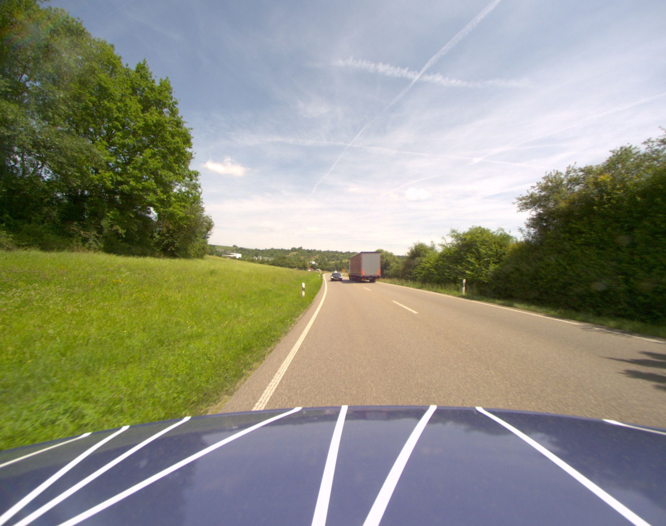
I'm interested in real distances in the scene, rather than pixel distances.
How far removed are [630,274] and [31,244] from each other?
28.5 m

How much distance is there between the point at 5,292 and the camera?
744cm

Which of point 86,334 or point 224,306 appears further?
point 224,306

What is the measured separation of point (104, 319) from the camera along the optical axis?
6644 millimetres

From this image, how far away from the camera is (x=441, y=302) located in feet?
42.4

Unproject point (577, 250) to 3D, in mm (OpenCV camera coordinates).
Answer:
(9394, -462, 9640)

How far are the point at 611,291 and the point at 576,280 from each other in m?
1.15

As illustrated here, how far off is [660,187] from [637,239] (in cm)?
183

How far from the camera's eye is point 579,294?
878 cm

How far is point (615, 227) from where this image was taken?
8.36 m

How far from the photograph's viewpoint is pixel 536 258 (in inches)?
468

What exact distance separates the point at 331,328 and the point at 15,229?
2177 cm

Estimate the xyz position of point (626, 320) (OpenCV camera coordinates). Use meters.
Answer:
(8.77, 1.72, 7.31)

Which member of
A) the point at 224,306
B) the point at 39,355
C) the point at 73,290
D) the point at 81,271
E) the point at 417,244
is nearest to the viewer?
the point at 39,355

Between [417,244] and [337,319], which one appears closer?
[337,319]

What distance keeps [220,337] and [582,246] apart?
1282 cm

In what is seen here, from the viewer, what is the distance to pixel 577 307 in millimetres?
8900

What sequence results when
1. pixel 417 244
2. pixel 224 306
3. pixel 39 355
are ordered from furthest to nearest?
pixel 417 244 > pixel 224 306 > pixel 39 355

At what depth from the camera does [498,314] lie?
9.10 metres

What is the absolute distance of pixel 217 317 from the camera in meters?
9.05

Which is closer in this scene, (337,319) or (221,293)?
(337,319)

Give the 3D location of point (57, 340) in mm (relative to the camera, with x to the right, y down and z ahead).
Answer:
(-5260, 1491, 5210)

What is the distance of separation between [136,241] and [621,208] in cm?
3273
